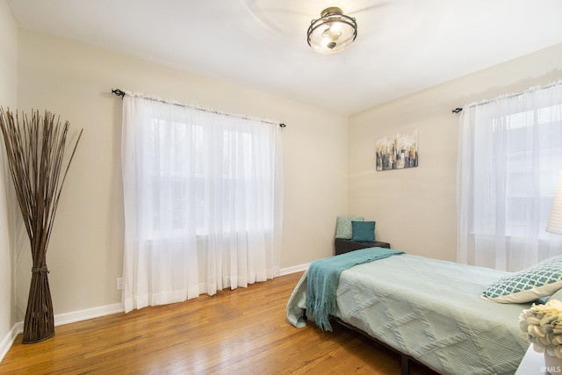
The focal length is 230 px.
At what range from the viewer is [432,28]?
2064 millimetres

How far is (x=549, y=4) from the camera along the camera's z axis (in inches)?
71.4

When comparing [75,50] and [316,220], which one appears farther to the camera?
[316,220]

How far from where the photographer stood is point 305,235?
384cm

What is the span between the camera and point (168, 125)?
2615 millimetres

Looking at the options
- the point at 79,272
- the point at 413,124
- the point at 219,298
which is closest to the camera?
the point at 79,272

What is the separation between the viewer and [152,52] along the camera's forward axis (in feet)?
8.01

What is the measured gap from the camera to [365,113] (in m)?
4.12

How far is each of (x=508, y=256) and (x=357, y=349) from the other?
6.69ft

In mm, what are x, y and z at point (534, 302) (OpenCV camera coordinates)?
(1398, 635, 1279)

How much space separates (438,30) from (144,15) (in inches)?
101

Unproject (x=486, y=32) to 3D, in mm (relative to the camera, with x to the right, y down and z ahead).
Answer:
(1869, -1417, 2113)

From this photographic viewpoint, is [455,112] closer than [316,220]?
Yes

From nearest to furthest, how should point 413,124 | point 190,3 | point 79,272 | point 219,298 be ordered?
point 190,3 → point 79,272 → point 219,298 → point 413,124

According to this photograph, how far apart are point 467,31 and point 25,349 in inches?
178

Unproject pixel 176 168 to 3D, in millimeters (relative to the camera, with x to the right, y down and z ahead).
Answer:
(-1192, -221, 2656)

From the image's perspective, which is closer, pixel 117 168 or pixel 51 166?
pixel 51 166

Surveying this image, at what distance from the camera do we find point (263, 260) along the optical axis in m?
3.27

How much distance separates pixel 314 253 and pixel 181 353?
2.56 meters

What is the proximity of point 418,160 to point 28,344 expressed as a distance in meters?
4.58

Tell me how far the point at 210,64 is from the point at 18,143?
1866 mm

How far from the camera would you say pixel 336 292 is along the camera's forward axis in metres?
1.93

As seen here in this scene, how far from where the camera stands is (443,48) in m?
2.36
